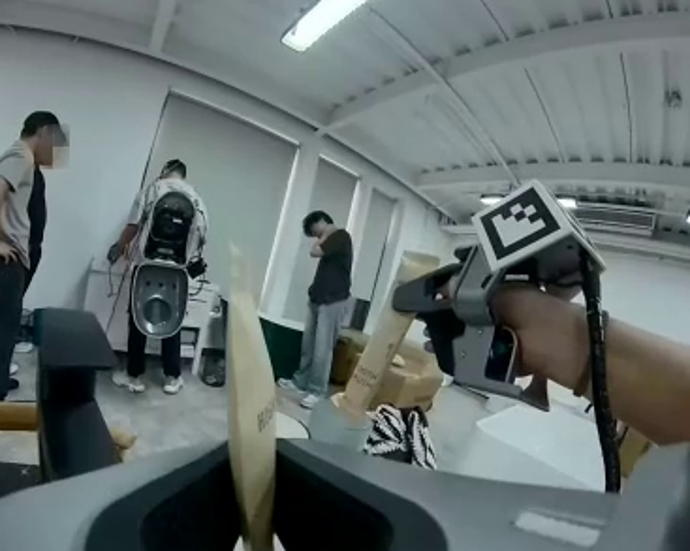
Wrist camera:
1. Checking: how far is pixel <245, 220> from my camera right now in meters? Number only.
2.93
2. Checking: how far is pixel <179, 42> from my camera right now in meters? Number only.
1.92
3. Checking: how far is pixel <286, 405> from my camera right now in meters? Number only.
2.11
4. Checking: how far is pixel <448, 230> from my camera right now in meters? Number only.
5.26
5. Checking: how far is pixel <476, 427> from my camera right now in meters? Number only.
1.29
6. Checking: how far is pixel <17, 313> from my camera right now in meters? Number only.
0.76
